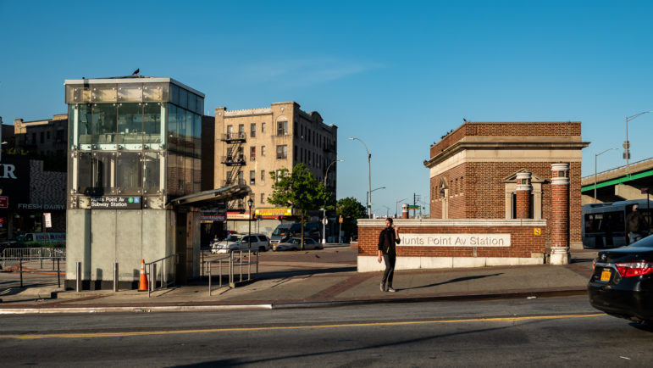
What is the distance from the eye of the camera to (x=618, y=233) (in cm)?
4097

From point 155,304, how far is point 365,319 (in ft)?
20.4

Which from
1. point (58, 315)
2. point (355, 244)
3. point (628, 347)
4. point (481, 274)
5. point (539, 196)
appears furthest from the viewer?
point (355, 244)

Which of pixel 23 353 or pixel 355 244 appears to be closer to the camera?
pixel 23 353

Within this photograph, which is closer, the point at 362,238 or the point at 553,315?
the point at 553,315

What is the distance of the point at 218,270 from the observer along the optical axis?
28.3 metres

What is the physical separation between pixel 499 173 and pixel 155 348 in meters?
29.7

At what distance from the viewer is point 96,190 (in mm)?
18922

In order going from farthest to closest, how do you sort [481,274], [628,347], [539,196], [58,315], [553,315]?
[539,196] > [481,274] > [58,315] > [553,315] > [628,347]

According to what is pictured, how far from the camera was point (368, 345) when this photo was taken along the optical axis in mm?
8766

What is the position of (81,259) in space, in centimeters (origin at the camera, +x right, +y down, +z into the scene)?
(-769, 235, 1897)

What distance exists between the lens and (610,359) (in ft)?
25.0

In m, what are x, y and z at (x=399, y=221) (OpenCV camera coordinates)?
(2.61, 1.35, 21.61)

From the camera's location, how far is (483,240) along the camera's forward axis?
21453 mm

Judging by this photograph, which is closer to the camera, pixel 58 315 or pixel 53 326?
pixel 53 326

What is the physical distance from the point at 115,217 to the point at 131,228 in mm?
619

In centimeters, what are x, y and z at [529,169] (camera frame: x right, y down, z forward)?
(1185, -86, 3519)

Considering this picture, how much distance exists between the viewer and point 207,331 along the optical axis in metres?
10.3

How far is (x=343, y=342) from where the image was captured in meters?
9.00

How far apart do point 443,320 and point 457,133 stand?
2854cm

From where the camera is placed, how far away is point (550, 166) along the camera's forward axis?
3497 cm

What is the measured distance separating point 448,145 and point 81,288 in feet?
93.6

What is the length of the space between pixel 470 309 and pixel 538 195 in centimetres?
2433
